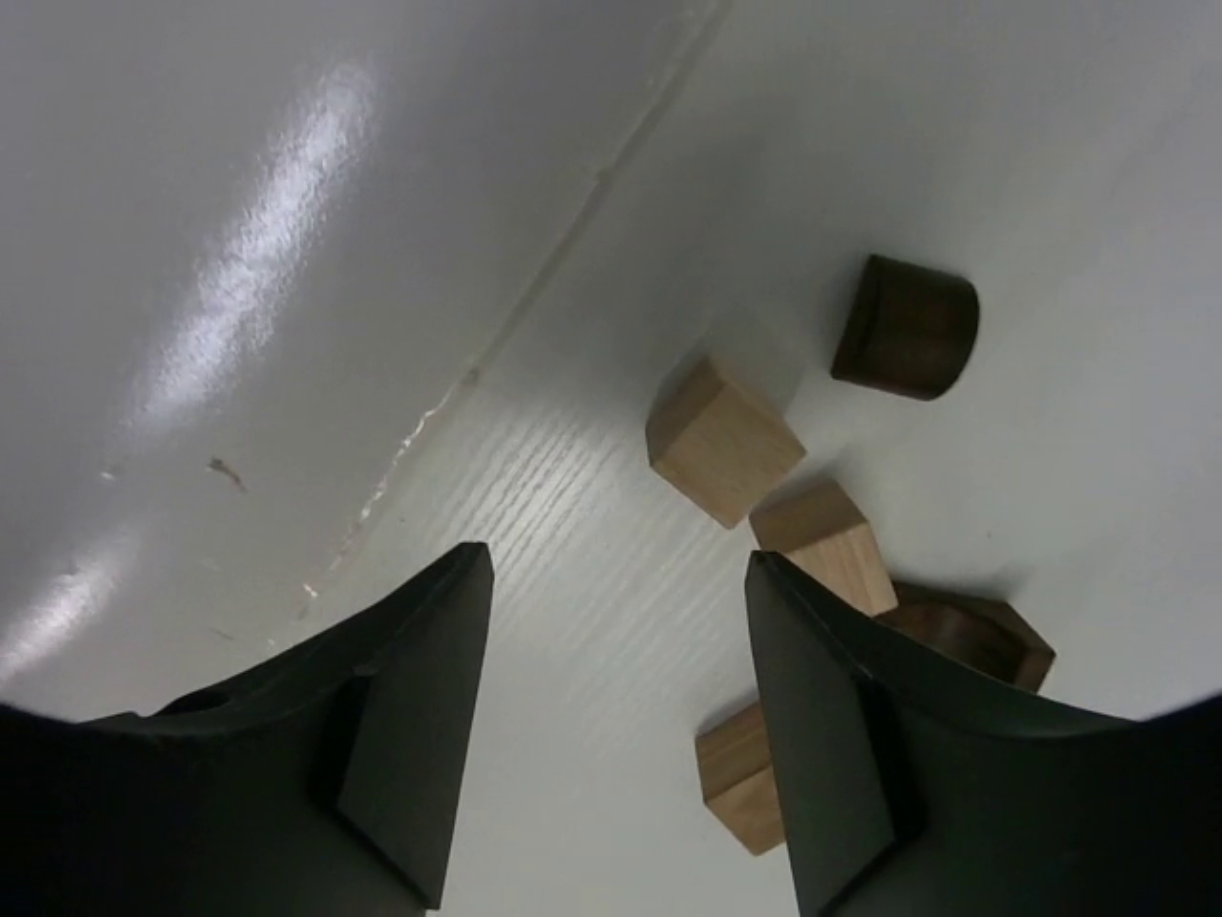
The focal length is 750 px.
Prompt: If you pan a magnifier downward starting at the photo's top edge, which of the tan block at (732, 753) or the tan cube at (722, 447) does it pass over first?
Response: The tan cube

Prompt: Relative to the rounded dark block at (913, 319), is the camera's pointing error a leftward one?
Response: Yes

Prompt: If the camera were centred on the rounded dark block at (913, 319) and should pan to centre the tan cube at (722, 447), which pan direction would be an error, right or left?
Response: Right

